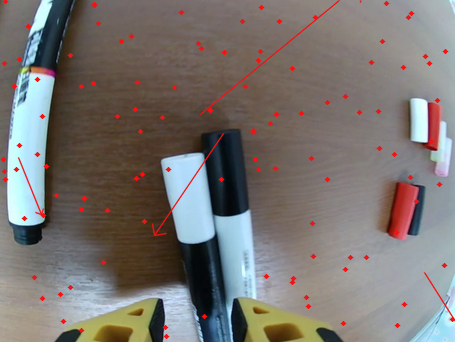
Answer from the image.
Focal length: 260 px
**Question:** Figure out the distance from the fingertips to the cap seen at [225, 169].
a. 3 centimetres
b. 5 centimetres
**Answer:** b

